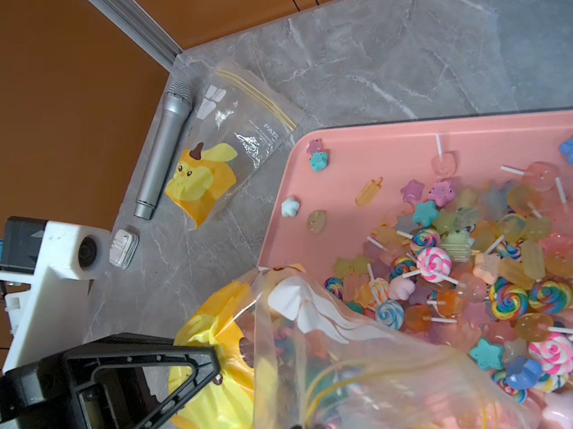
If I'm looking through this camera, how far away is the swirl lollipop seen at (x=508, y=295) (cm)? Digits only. 24.1
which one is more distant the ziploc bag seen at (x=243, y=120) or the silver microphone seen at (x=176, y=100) silver microphone
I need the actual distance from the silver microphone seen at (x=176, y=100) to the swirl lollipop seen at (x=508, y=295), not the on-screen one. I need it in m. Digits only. 0.563
